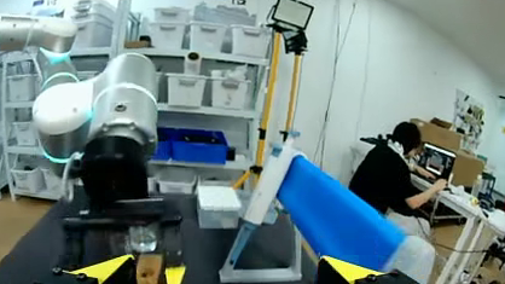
Could you estimate how far the white box at (184, 87) is from the camera? Tell me briefly. 1.71 m.
will need to grip the white box at (184, 87), how wide is it
Tell me briefly. Somewhere near 0.25 m.
